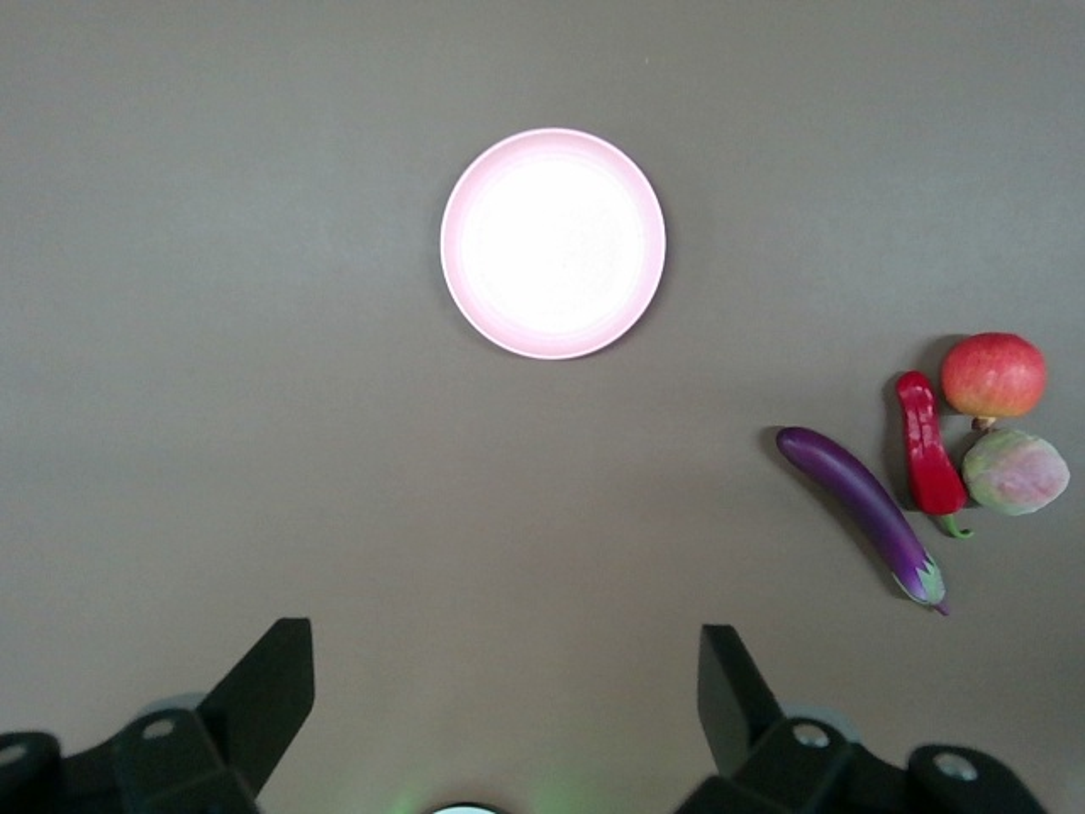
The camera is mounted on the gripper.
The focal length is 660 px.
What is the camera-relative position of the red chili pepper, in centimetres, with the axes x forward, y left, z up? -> 59.3, -35.7, -7.1
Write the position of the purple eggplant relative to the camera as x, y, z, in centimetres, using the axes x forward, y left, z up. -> 58.5, -24.0, -3.5
